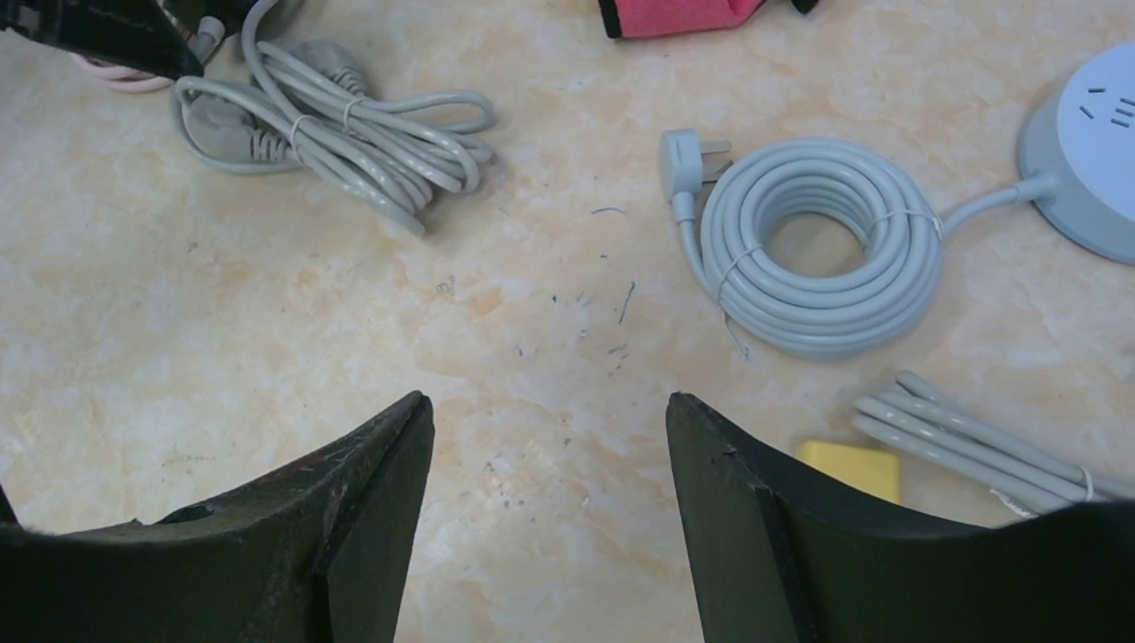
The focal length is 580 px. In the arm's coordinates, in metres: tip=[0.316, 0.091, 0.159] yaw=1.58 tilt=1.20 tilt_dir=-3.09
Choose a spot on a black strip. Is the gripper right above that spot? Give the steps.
Black strip: at (616, 32)
Where the gripper would land: (593, 462)
Error right in the picture ≈ 0.018 m
Error up in the picture ≈ 0.246 m
Picture right, in the arm's axes = (cos(yaw), sin(yaw)) = (cos(1.58), sin(1.58)) = (-0.009, 1.000)
Picture up, in the arm's axes = (-sin(yaw), cos(yaw)) = (-1.000, -0.009)
Move = error right × picture right + error up × picture up = 0.018 × (-0.009, 1.000) + 0.246 × (-1.000, -0.009) = (-0.246, 0.016) m
New position = tip + move = (0.316, 0.091) + (-0.246, 0.016) = (0.070, 0.107) m
Length of the move = √((-0.246)² + 0.016²) = 0.247 m
Lined up (within 0.02 m)? 0.247 ≥ 0.02, so no
